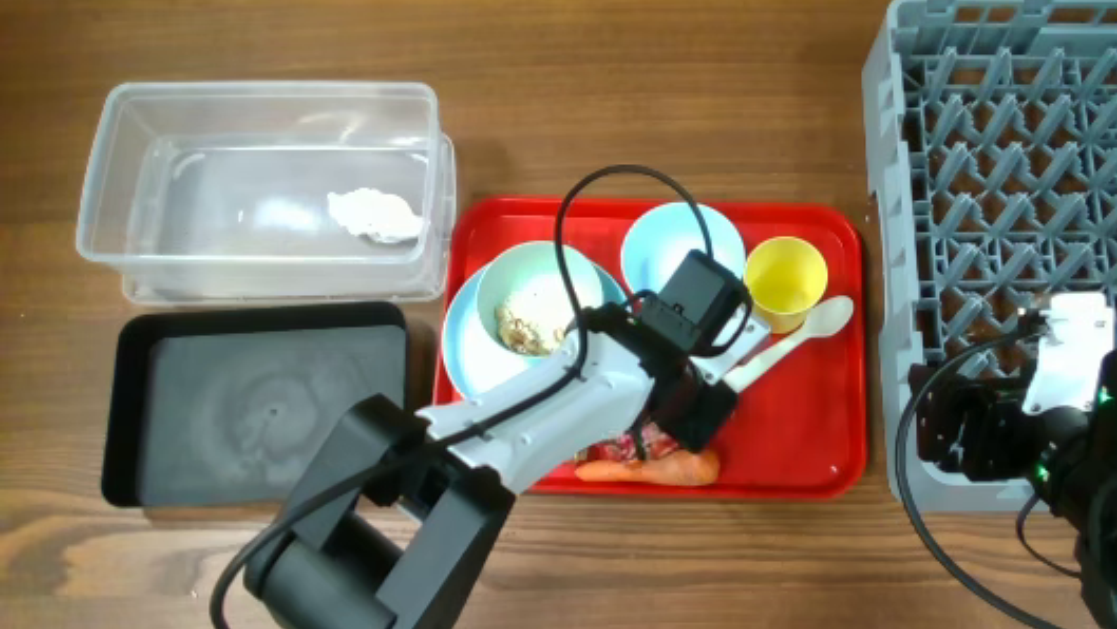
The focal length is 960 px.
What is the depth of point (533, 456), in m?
0.51
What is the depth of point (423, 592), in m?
0.45
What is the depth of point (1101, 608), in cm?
51.4
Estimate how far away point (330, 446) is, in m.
0.46
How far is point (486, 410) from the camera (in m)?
0.51
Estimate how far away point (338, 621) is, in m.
0.46
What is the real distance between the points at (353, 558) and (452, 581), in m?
0.06
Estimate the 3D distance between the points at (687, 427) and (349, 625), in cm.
39.6
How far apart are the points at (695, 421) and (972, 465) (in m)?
0.25
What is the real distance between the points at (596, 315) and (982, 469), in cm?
27.9
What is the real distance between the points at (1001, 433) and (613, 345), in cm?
26.3
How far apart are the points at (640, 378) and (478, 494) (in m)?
0.17
